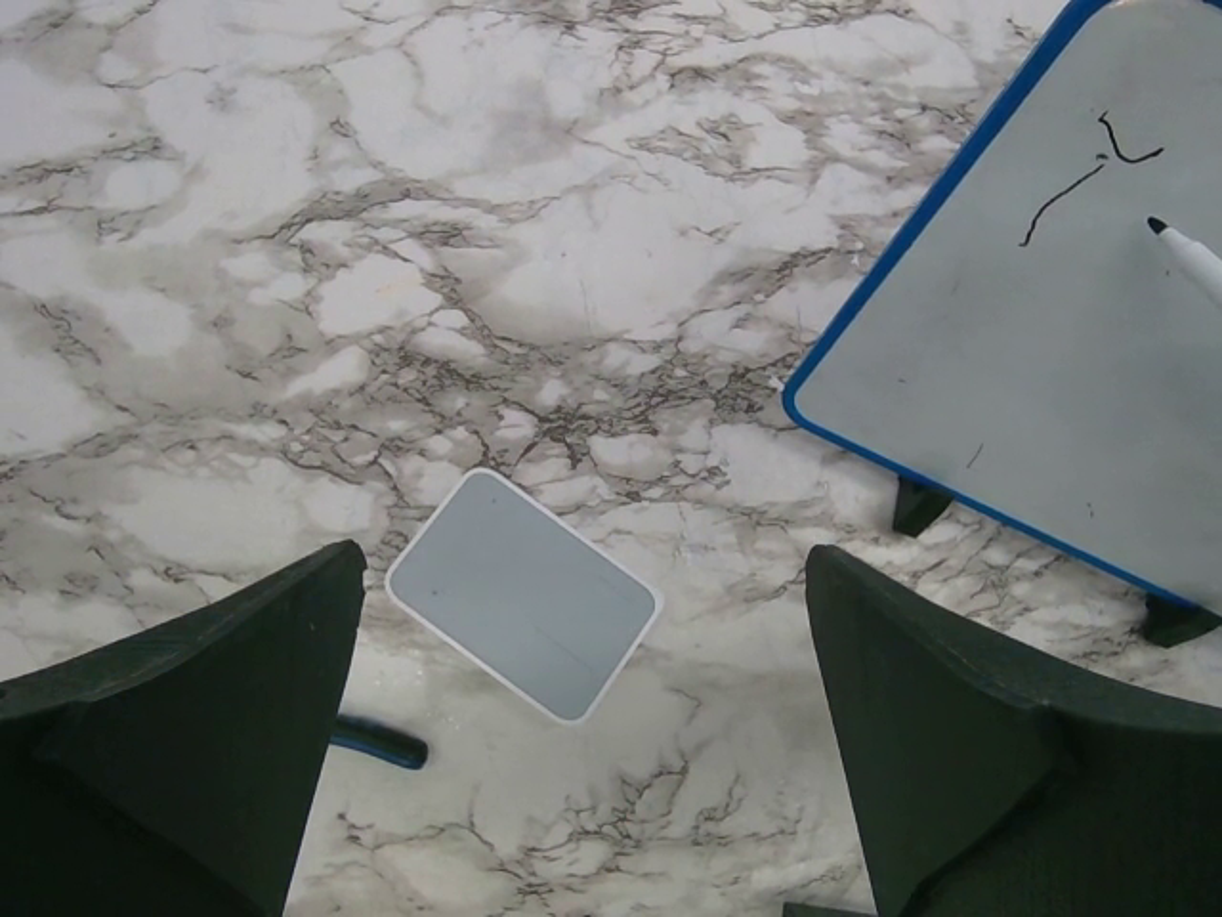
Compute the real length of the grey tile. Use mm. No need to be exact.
Approximately 102 millimetres.

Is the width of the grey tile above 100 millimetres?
No.

